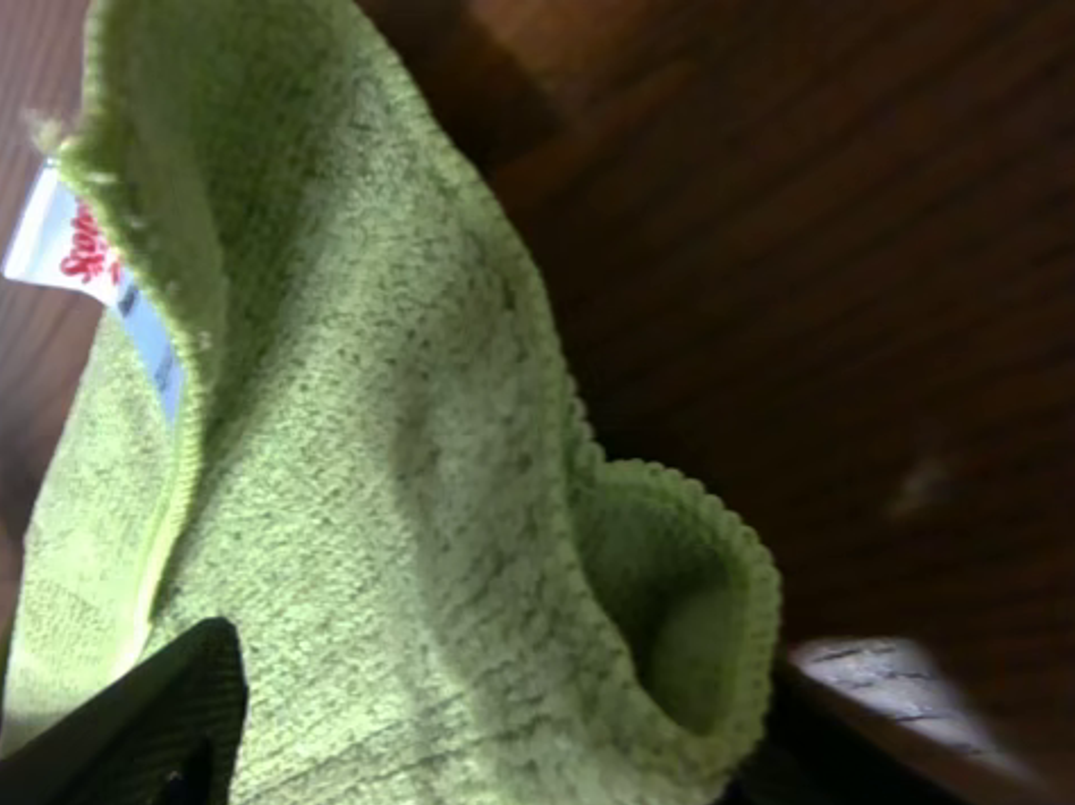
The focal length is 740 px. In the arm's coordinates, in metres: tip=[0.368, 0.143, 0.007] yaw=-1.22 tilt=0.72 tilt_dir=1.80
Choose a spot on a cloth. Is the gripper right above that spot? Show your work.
Cloth: pixel (493, 592)
Where the gripper would land: (461, 667)
Gap right in the picture ~ 0.004 m
Gap up in the picture ~ 0.013 m
Picture right, in the arm's axes = (cos(yaw), sin(yaw)) = (cos(-1.22), sin(-1.22)) = (0.344, -0.939)
Picture up, in the arm's axes = (-sin(yaw), cos(yaw)) = (0.939, 0.344)
Move = gap right * picture right + gap up * picture up = 0.004 * (0.344, -0.939) + 0.013 * (0.939, 0.344) = (0.014, 0.001) m
Target = tip + move = (0.368, 0.143) + (0.014, 0.001) = (0.382, 0.144) m
Length of the move = sqrt(0.014**2 + 0.001**2) = 0.014 m
Lined up (within 0.02 m)? 0.014 < 0.02, so yes
